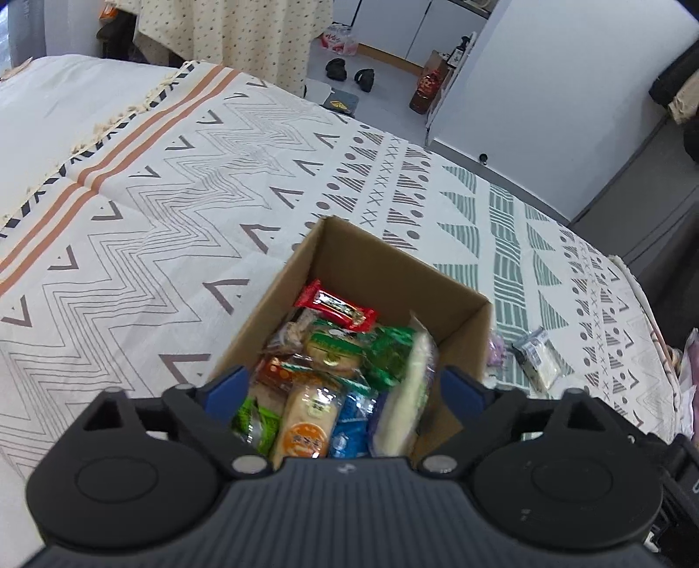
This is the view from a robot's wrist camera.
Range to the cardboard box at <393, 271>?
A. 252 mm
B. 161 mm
A. 252 mm
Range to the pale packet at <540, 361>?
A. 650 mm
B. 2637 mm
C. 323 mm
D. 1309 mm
C. 323 mm
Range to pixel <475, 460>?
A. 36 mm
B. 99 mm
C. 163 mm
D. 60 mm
D. 60 mm
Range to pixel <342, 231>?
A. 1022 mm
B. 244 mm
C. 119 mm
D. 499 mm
B. 244 mm
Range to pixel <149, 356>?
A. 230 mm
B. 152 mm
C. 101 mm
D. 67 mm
A. 230 mm
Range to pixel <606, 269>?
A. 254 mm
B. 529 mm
B. 529 mm
